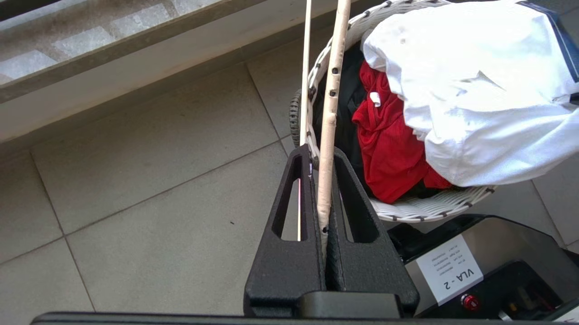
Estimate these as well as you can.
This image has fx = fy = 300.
**What does the label measure across? Tell me briefly.**
It's about 3.9 in across.

**Compute the depth of the basket in camera coordinates. Tell me briefly.**
It's about 19.3 in away.

